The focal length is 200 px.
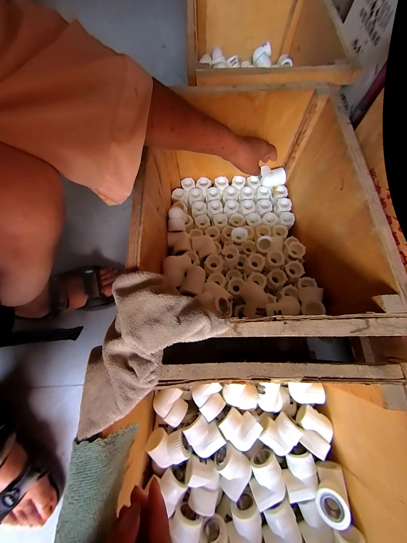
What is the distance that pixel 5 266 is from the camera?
0.165m

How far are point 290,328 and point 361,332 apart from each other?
0.078 meters

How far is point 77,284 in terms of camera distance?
0.450 meters

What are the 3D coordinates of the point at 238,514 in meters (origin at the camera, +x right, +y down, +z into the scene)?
(0.051, 0.347, 0.295)

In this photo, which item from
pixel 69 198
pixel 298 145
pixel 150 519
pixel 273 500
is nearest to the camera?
pixel 150 519

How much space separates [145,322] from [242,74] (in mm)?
454

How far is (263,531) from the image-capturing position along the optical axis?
12.10 inches

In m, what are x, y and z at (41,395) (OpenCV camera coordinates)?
(-0.338, 0.259, 0.436)

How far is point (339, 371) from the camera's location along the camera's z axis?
0.704 feet

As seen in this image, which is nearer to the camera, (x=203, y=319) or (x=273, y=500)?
(x=203, y=319)

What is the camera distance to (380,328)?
0.226 metres

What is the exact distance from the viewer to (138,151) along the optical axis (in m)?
0.203

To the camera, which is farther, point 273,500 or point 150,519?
point 273,500

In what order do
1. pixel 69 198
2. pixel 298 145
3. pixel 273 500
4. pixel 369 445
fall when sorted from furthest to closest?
pixel 69 198, pixel 298 145, pixel 273 500, pixel 369 445

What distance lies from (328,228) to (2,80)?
0.431 m

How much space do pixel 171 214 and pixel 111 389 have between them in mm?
344

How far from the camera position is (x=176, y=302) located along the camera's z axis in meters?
0.234

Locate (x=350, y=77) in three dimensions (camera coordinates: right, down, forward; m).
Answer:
(0.273, -0.360, 0.373)

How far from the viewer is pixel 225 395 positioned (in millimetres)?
347

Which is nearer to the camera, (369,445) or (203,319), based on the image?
(203,319)

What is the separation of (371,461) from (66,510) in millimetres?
340

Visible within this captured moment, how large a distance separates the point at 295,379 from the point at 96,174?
0.284 meters

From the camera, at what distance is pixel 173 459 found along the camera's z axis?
32.4cm
